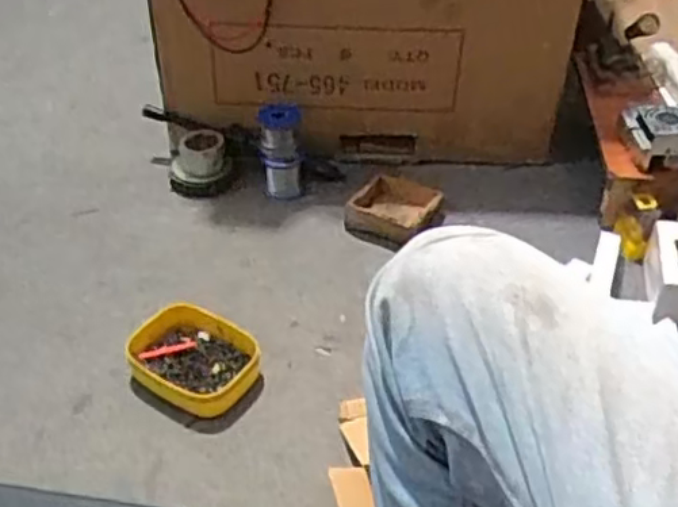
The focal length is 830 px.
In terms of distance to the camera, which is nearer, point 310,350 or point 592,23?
point 310,350

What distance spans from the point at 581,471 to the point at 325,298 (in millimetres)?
701

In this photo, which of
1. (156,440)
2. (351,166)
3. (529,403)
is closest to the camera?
(529,403)

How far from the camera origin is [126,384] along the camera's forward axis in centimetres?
97.6

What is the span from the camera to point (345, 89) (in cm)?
123.6

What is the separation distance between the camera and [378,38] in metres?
1.18

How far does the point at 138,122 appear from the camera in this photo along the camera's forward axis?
138.1cm

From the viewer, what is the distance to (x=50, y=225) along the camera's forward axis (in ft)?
4.11

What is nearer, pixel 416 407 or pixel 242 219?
pixel 416 407

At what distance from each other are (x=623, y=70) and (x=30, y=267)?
926mm

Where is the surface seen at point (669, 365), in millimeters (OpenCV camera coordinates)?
(183, 62, 468)

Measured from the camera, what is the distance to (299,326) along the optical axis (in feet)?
3.49

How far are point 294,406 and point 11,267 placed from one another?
46.2 cm

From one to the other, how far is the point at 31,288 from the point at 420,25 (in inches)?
25.40

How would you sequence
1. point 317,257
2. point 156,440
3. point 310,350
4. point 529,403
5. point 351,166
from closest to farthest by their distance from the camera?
point 529,403, point 156,440, point 310,350, point 317,257, point 351,166

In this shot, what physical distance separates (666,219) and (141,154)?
2.594 feet

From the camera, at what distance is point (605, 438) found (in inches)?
17.41

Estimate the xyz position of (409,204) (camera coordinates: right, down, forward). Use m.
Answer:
(0.104, -0.072, 1.240)

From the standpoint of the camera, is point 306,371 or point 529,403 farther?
point 306,371

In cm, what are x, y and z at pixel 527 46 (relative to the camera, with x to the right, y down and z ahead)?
(27.6, -30.4, 123.0)

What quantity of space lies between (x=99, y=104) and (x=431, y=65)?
62.7cm

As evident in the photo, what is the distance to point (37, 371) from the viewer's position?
1.00 metres

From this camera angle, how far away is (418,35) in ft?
3.88
